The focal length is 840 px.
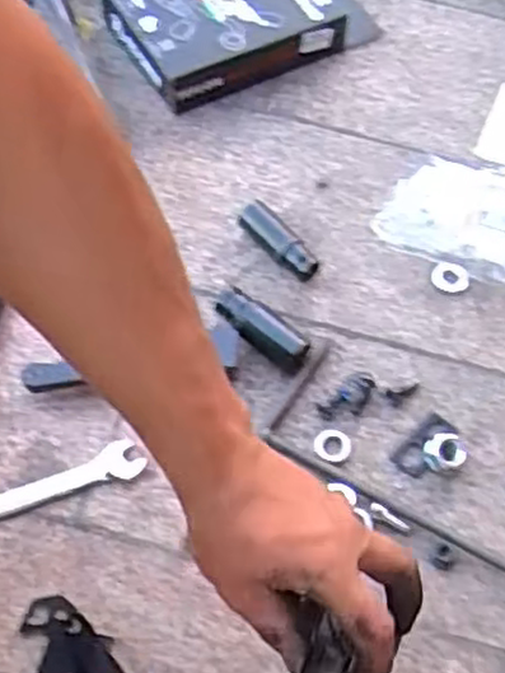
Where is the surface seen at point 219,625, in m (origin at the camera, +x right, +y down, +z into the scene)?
(-0.020, 0.181, 0.520)

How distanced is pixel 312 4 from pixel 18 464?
1.549 feet

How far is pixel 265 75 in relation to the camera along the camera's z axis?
754 mm

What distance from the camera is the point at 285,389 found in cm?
60.5

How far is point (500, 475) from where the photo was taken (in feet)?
1.87

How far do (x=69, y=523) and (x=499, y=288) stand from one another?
0.36m

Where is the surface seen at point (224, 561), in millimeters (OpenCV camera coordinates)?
(-13, 106, 393)

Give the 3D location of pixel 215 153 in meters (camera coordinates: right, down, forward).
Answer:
(-0.030, -0.154, 0.727)

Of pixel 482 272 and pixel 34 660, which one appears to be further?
pixel 482 272

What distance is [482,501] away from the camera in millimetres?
561

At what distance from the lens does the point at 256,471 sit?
395mm

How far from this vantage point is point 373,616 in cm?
38.3

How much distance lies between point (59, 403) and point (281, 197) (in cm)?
24.7

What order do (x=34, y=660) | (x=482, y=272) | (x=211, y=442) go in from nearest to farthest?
(x=211, y=442), (x=34, y=660), (x=482, y=272)

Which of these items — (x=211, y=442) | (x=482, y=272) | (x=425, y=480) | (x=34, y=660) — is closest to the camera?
(x=211, y=442)

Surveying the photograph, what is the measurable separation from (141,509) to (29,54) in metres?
0.34

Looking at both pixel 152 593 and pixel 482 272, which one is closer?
pixel 152 593

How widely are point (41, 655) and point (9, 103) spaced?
0.36 meters

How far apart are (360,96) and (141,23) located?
0.20 metres

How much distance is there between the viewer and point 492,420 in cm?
59.6

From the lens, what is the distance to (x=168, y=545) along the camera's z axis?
0.55 metres

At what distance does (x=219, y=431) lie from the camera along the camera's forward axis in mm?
382

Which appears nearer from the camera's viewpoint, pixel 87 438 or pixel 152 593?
pixel 152 593
